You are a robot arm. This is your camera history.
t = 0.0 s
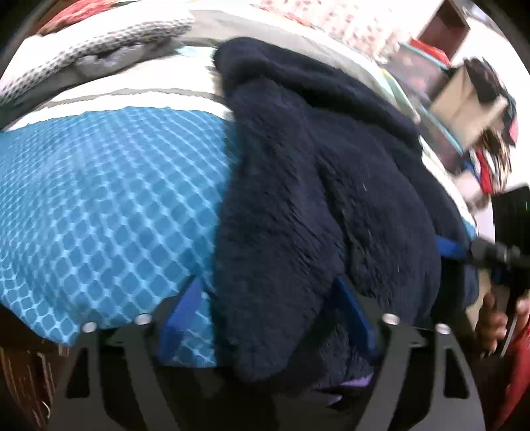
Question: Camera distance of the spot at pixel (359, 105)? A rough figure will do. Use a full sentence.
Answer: Along the camera's viewing axis, the spot at pixel (359, 105) is 11 inches out.

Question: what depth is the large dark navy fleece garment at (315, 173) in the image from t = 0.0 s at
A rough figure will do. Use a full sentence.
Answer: The large dark navy fleece garment at (315, 173) in the image from t = 0.0 s sits 6 inches from the camera.

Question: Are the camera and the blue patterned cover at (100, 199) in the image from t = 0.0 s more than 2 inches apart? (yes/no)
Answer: Yes

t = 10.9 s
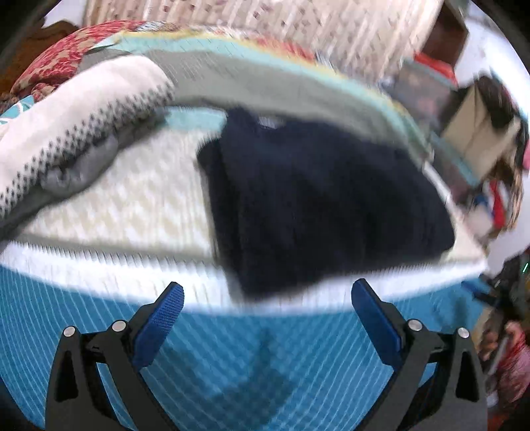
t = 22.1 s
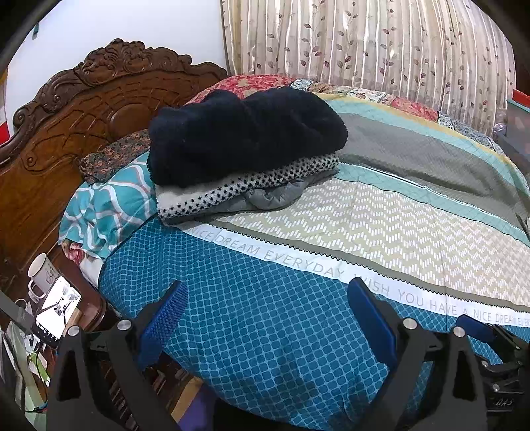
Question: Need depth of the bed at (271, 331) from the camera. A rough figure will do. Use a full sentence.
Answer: The bed at (271, 331) sits 10 inches from the camera.

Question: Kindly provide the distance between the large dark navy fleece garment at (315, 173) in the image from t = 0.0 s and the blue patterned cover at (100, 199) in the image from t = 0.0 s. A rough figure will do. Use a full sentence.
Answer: A string stretched from the large dark navy fleece garment at (315, 173) in the image from t = 0.0 s to the blue patterned cover at (100, 199) in the image from t = 0.0 s would measure 6 inches.

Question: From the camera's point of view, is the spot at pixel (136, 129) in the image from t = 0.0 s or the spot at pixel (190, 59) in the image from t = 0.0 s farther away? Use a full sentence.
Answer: Measured from the camera, the farther of the spot at pixel (190, 59) in the image from t = 0.0 s and the spot at pixel (136, 129) in the image from t = 0.0 s is the spot at pixel (190, 59) in the image from t = 0.0 s.

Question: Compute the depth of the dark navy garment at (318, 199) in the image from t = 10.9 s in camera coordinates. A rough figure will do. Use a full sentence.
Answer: The image puts the dark navy garment at (318, 199) in the image from t = 10.9 s at a depth of 8 inches.

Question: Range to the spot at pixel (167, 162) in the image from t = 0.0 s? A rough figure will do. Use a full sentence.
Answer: The estimated depth of the spot at pixel (167, 162) in the image from t = 0.0 s from the camera is 5 inches.

